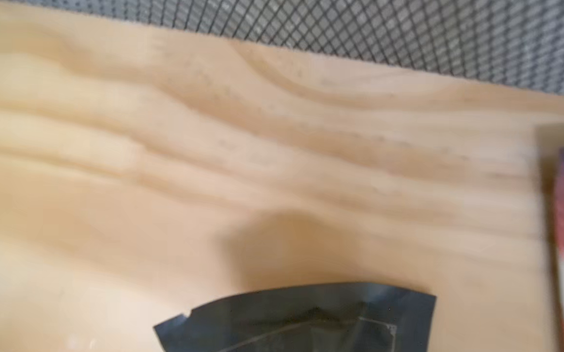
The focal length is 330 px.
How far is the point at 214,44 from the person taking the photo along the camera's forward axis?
11.9cm

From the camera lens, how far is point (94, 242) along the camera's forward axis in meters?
0.115

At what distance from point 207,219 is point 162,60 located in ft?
0.178

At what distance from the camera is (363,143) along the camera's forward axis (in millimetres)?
110

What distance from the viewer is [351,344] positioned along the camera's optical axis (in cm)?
9.2

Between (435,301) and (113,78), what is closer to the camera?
(435,301)

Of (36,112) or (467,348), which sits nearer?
(467,348)

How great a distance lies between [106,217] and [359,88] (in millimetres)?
97

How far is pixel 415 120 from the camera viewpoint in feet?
0.360

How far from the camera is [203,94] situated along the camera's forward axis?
0.382 feet

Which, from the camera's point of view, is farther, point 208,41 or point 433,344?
point 208,41

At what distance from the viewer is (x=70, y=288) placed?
0.373 feet

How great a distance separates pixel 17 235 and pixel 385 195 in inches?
5.14

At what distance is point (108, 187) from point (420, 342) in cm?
11.5

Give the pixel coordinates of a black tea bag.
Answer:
(264,337)

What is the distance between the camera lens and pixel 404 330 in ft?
0.317

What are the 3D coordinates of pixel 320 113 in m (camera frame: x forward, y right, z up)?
(0.113, 0.013, 0.019)

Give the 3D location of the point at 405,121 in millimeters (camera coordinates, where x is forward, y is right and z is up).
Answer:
(110, 41, 16)
